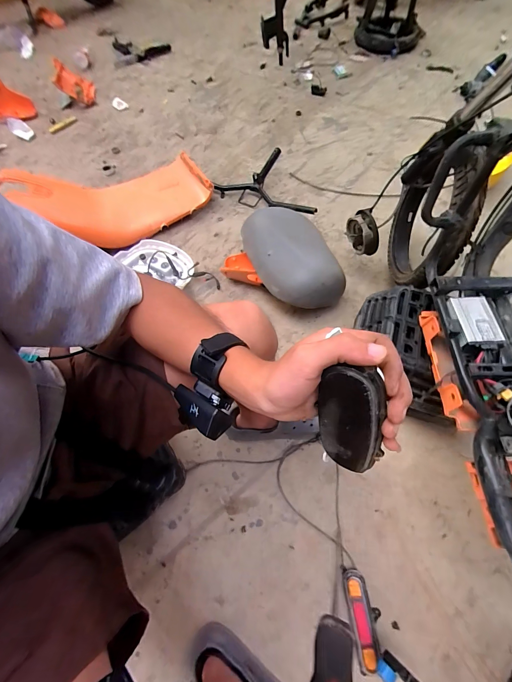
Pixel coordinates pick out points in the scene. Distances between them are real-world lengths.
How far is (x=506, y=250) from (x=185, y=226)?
1.111 meters

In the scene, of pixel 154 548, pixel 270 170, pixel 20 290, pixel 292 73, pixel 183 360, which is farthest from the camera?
pixel 292 73

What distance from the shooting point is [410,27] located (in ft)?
5.406

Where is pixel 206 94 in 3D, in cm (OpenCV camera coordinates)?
(-22.8, -113.2, 136.3)

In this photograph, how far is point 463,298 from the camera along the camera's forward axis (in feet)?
1.927

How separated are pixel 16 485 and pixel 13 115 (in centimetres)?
173.6

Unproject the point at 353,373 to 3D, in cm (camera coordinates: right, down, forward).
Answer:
(7.1, 2.4, 21.6)

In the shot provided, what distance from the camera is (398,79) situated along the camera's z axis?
60.23 inches

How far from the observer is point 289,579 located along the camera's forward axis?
0.635 metres

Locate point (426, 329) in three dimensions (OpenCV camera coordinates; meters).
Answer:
(0.355, -0.024, 0.618)

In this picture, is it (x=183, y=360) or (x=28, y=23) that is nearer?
(x=183, y=360)

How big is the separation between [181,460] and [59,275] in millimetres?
578

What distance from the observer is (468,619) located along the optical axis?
61.2 cm

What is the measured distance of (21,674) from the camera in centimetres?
26.9

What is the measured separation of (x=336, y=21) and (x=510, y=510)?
2449 millimetres

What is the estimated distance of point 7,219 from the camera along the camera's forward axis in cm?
24.0

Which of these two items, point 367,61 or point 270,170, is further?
point 367,61

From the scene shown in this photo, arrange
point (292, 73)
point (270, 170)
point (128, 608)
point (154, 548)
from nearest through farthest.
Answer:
point (128, 608) < point (154, 548) < point (270, 170) < point (292, 73)

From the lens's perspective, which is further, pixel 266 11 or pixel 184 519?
pixel 266 11

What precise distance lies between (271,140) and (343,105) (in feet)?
1.491

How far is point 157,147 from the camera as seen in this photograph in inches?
49.97

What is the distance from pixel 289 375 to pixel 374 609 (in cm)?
68.5

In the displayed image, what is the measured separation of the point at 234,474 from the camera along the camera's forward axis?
2.381 ft
